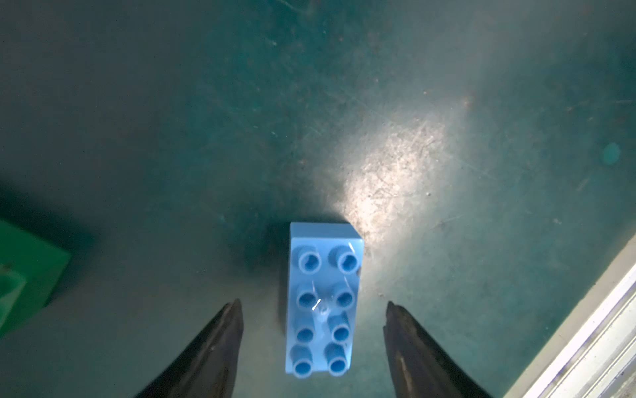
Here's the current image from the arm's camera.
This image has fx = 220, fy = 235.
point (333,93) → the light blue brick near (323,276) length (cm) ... 7.4
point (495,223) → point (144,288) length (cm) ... 18.2
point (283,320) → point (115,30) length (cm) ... 13.7
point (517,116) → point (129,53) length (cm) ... 17.4
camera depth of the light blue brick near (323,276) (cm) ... 9.4
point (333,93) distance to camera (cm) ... 9.7
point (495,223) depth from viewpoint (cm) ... 12.2
